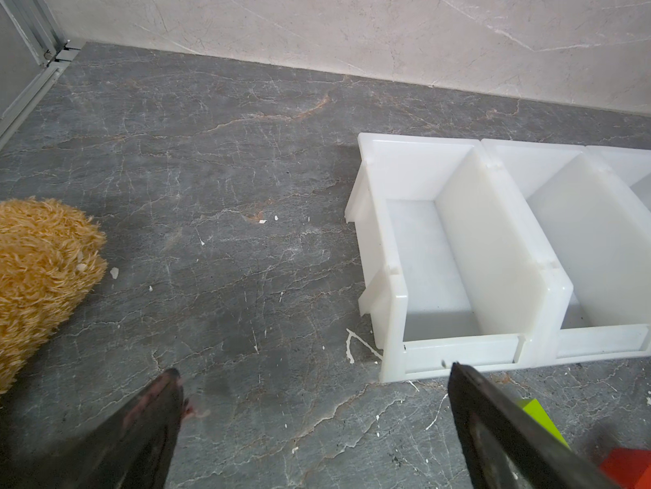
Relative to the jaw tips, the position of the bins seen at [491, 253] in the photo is higher.
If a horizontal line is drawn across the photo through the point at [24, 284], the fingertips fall below it.
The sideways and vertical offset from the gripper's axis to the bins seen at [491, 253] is 14.6 cm right and 3.0 cm down.
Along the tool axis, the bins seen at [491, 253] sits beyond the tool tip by 13.8 cm.
